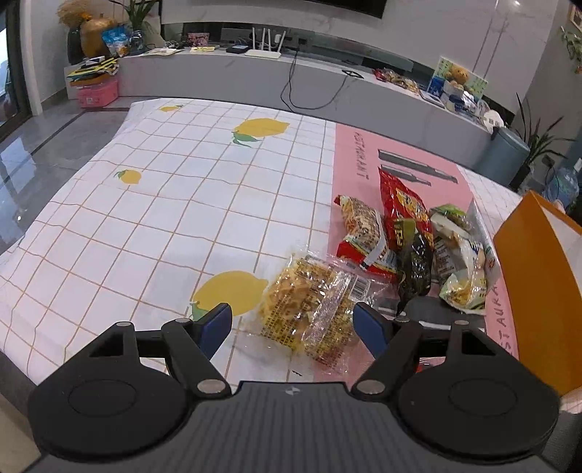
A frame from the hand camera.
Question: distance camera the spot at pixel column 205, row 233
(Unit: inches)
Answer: 11.1 in.

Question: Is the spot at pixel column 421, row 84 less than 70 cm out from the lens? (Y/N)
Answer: N.

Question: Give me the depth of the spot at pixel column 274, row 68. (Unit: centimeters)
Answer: 124.4 cm.

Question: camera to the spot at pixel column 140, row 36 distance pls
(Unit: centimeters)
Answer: 117.7 cm.

